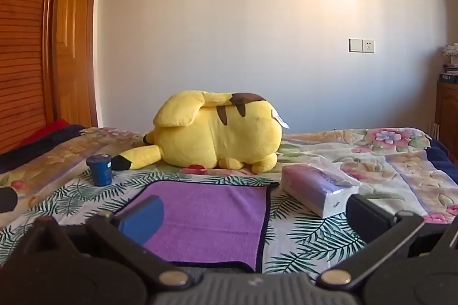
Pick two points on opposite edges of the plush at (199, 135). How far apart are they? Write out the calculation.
Physical span ≈ 21.2 cm
Endpoints: (199, 165), (201, 91)
Apparent span = √((201 − 199)² + (165 − 91)²) = 74 px
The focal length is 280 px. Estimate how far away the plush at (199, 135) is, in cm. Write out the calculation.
Distance = focal length × physical span ÷ apparent span = 280 × 21.2 ÷ 74 = 80.2 cm
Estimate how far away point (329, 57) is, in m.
1.64
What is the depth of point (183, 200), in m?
0.53
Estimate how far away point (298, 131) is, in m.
1.77
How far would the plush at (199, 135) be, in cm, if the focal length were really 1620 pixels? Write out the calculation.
Distance = focal length × physical span ÷ apparent span = 1620 × 21.2 ÷ 74 = 464.1 cm
